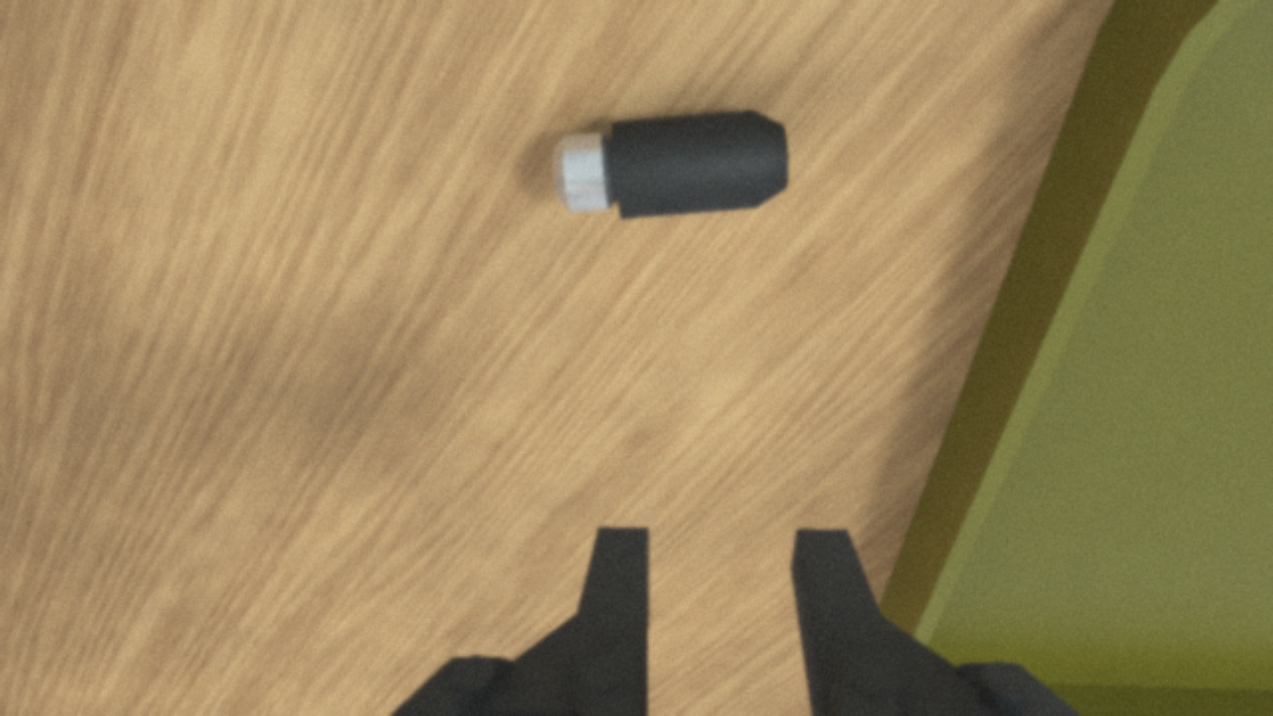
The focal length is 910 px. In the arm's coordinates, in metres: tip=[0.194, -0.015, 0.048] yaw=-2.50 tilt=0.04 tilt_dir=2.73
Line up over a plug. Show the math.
Plug: pixel (675, 166)
Spot straight below the gripper: (689, 197)
Gap right in the image: about -0.002 m
Gap up in the image: about 0.007 m
Image right, in the arm's axes = (cos(yaw), sin(yaw)) = (cos(-2.50), sin(-2.50)) = (-0.801, -0.598)
Image up, in the arm's axes = (-sin(yaw), cos(yaw)) = (0.598, -0.801)
Move = gap right * image right + gap up * image up = -0.002 * (-0.801, -0.598) + 0.007 * (0.598, -0.801) = (0.006, -0.004) m
Target = tip + move = (0.194, -0.015) + (0.006, -0.004) = (0.200, -0.019) m
Length of the move = sqrt(0.006^2 + (-0.004)^2) = 0.007 m
Lined up already (within 0.02 m)? 0.007 < 0.02, so yes
